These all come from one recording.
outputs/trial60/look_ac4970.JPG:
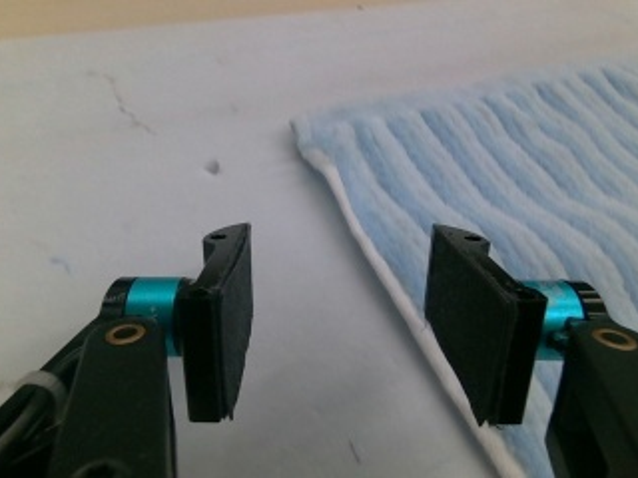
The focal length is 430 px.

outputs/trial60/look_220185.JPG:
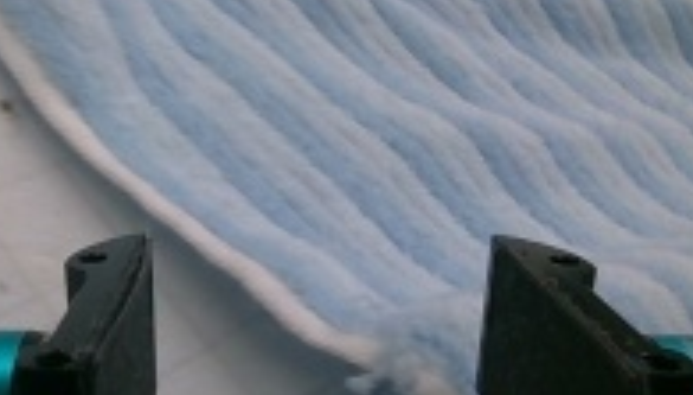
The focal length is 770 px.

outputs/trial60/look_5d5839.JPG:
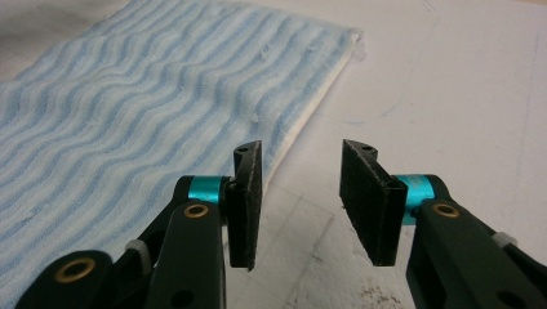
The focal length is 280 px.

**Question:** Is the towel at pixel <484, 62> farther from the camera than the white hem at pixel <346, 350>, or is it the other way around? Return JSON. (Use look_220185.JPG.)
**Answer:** {"answer": "towel"}

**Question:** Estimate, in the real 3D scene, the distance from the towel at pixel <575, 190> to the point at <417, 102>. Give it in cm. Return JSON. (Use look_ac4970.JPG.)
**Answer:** {"answer_cm": 7.8}

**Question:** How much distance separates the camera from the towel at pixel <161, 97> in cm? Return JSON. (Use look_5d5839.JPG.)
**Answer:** {"answer_cm": 20.9}

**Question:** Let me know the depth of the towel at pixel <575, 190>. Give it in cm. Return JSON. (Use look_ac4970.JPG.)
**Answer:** {"answer_cm": 18.8}

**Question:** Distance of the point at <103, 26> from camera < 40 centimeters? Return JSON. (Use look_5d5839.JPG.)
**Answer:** {"answer": true}

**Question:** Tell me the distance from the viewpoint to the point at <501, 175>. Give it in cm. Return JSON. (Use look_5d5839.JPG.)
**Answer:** {"answer_cm": 14.9}

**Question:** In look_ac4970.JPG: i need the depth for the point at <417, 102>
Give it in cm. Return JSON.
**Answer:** {"answer_cm": 20.2}

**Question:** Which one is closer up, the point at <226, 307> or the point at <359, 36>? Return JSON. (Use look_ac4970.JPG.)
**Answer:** {"answer": "point at <226, 307>"}

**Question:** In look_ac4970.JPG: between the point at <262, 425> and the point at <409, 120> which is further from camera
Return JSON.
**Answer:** {"answer": "point at <409, 120>"}

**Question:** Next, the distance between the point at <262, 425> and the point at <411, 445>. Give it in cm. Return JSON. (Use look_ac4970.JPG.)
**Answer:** {"answer_cm": 3.9}

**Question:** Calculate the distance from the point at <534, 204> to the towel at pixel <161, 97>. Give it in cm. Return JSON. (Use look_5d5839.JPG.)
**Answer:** {"answer_cm": 23.5}

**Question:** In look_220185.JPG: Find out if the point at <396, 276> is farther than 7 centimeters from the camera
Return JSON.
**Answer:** {"answer": true}

